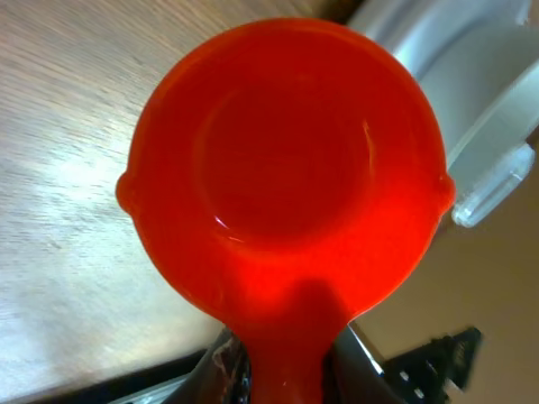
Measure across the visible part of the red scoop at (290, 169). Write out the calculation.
Physical size: about 7.2 cm
Edge pixels: (197, 304), (377, 45)
Size in the image = sqrt((377 - 197)^2 + (304 - 45)^2) = 315 px
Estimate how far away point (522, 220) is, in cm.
81.2
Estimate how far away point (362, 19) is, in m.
0.18
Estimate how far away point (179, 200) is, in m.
0.09
